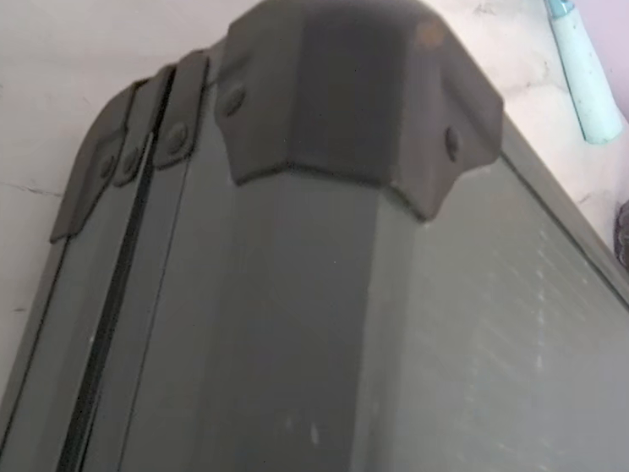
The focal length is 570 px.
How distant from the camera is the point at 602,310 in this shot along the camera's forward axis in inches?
6.80

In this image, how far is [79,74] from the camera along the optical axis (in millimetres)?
163

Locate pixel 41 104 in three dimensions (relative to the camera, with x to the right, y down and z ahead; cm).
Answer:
(-7.6, -3.3, 15.3)

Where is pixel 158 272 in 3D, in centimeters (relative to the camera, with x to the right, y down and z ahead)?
(-2.9, 0.6, 10.1)

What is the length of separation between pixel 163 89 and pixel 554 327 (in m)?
0.104

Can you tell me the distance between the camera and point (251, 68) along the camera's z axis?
10.1cm

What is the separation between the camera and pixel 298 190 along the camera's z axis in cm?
8.7

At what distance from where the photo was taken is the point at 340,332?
0.078 m

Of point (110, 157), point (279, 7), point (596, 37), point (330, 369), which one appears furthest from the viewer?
point (596, 37)

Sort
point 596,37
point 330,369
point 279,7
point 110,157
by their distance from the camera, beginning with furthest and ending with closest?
point 596,37 → point 110,157 → point 279,7 → point 330,369

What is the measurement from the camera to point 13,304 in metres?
0.138

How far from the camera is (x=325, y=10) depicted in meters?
0.099

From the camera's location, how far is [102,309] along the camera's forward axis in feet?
0.341

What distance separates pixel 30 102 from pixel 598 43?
50.9cm

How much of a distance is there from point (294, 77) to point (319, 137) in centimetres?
1.1

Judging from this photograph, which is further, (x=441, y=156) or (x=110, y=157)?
(x=110, y=157)

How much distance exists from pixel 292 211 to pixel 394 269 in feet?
0.057

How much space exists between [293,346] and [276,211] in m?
0.020

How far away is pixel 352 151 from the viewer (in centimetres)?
8.9

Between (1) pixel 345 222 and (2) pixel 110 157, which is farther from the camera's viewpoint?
(2) pixel 110 157

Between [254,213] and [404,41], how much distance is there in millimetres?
37

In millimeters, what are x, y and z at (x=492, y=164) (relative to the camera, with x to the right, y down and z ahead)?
(37, -13, 131)

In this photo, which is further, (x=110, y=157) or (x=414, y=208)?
(x=110, y=157)
